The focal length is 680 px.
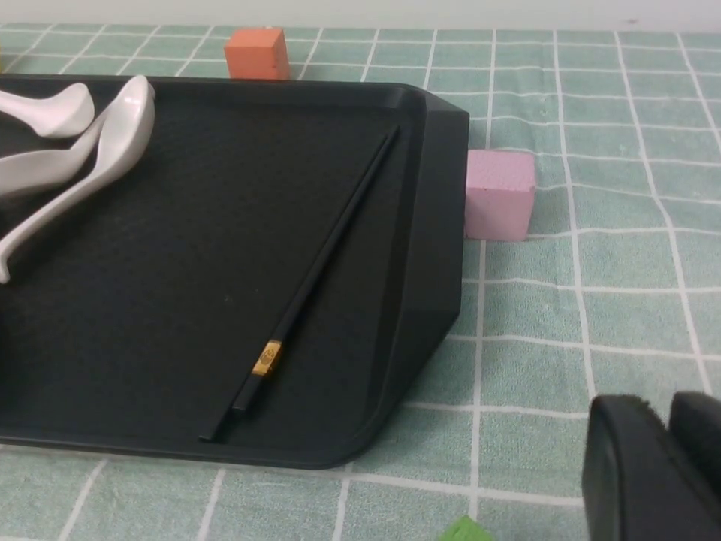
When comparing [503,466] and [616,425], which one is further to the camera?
[503,466]

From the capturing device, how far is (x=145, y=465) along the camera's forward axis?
27.3cm

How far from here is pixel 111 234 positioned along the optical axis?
38.0 centimetres

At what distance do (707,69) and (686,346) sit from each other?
305 mm

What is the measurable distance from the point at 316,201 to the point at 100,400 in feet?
0.537

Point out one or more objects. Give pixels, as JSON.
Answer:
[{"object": "gold band", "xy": [266, 358]}]

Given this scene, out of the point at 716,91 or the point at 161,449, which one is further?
the point at 716,91

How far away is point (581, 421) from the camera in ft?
0.908

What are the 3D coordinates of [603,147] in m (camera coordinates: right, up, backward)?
(0.157, 0.079, -0.440)

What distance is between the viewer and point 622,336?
31.1cm

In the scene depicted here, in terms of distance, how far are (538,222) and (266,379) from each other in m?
0.177

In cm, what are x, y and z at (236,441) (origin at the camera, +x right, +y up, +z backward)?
(-5.0, -6.9, -27.6)

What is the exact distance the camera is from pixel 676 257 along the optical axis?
1.147ft

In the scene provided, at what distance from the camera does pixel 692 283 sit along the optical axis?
335 mm

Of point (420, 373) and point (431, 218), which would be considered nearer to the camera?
point (420, 373)

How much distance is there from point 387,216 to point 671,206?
162 millimetres

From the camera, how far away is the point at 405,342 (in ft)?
0.920

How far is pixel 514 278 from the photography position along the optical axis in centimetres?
34.5
